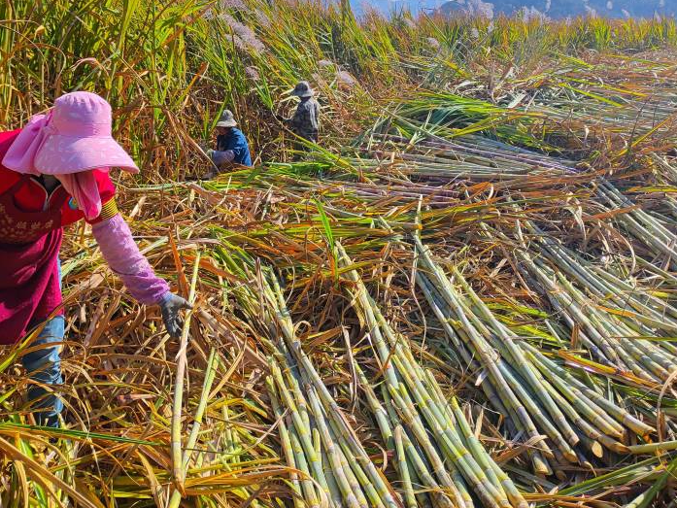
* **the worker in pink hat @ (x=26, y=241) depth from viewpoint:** 1.90 metres.
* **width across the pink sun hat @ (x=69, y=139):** 0.30 metres.
